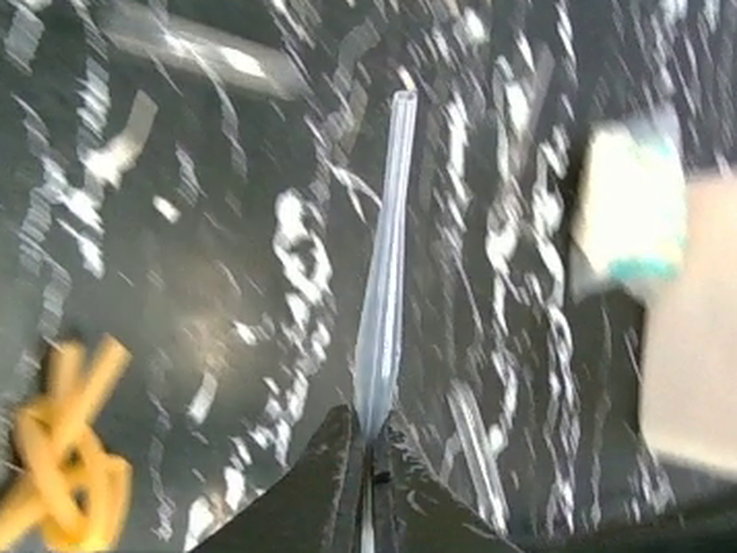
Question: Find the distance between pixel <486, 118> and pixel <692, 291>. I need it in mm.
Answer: 187 mm

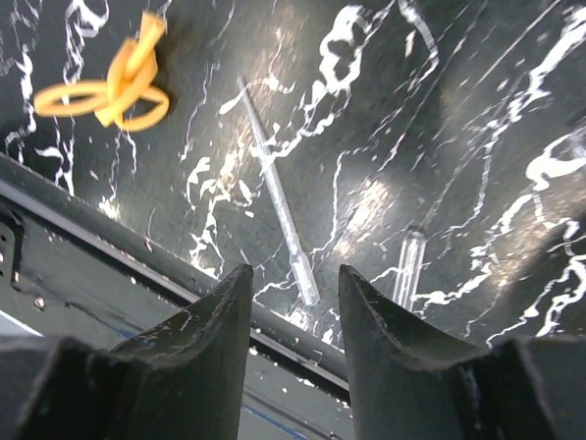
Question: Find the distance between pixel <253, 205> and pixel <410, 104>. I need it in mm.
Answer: 117 mm

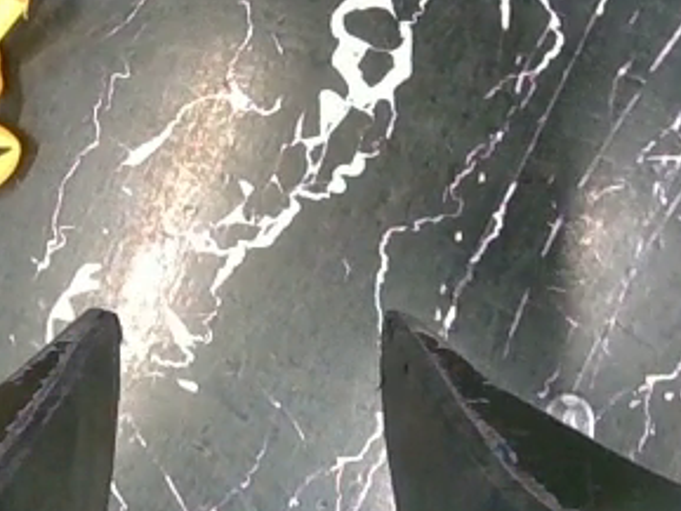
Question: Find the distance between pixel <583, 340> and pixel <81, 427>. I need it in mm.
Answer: 172 mm

